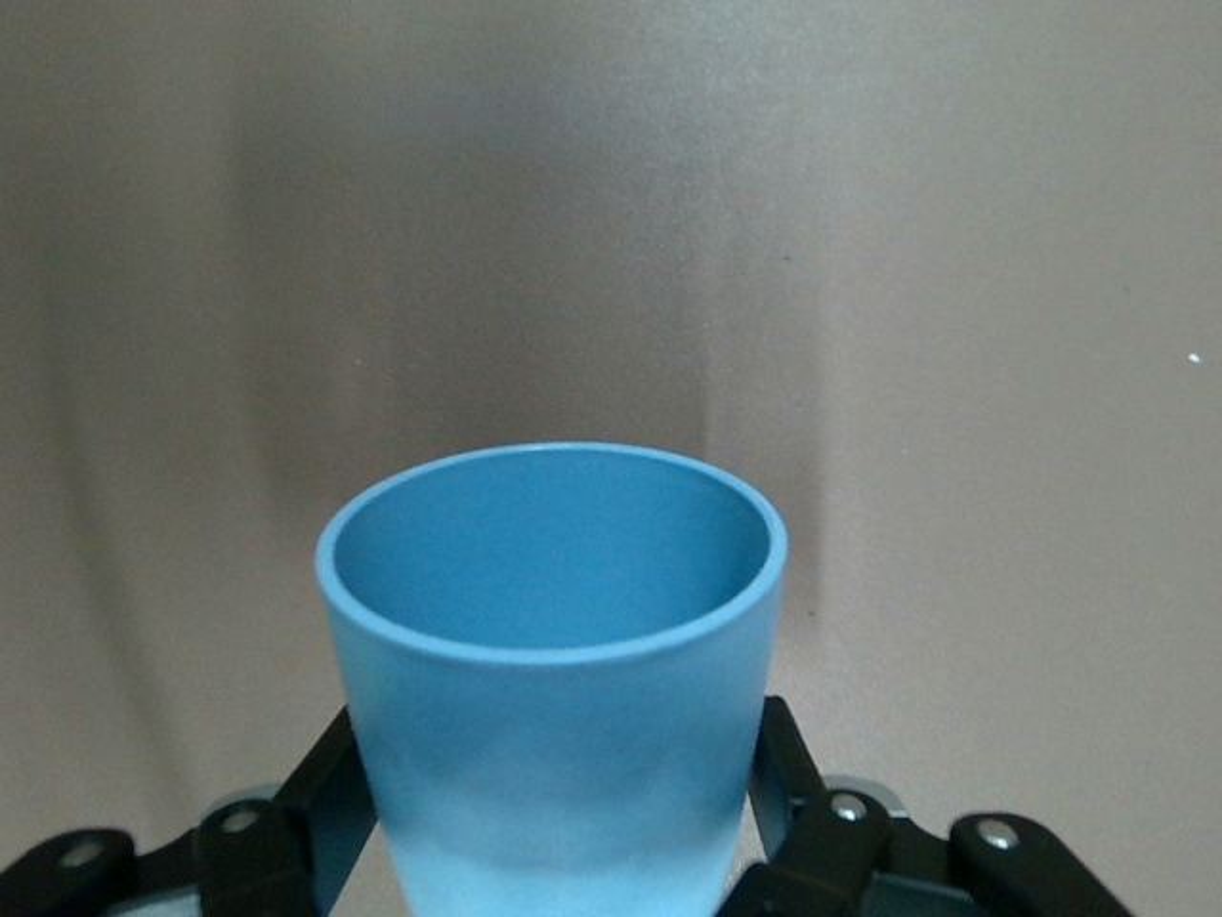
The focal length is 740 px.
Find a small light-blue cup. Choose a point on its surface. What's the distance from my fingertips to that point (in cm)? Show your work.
Where the fingertips would meet: at (566, 730), depth ~ 16.4 cm
Small light-blue cup: at (554, 610), depth ~ 16.7 cm
Ahead = object depth - fingertip depth = 16.7 - 16.4 = 0.3 cm
Right of the fingertips ~ -0.3 cm
Down from the fingertips ~ -2.6 cm
Straight-line distance = sqrt(ahead**2 + right**2 + down**2) = sqrt(0.3**2 + (-0.3)**2 + (-2.6)**2) = 2.6 cm
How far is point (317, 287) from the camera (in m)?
0.190
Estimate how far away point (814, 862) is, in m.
0.097
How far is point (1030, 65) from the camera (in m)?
0.185
